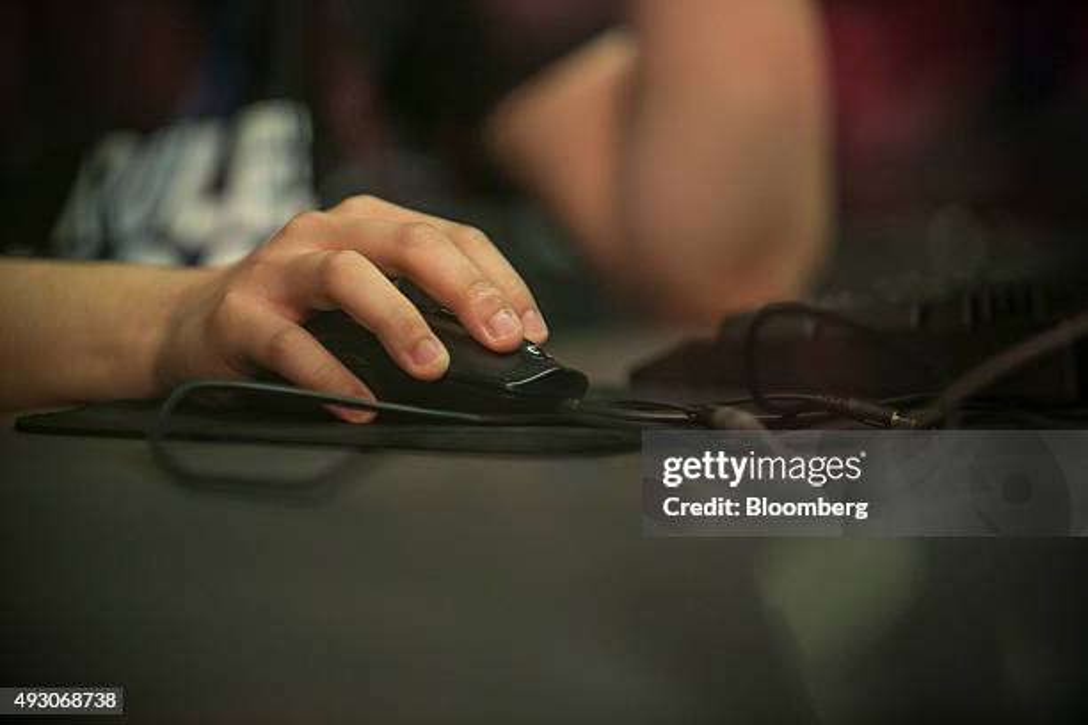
<question>need distance the mousepad located at (324, 432) to the black computer mouse located at (463, 374)
No need to be exact. Spell it out.</question>
<answer>Fifty-nine millimetres</answer>
<question>Quick one: depth of the mousepad? No need to be exact. Spell it out.</question>
<answer>Six hundred twenty-four millimetres</answer>
<question>In this picture, how far from the camera is the black computer mouse? No need to be exact. Spell it out.</question>
<answer>Six hundred twenty-one millimetres</answer>
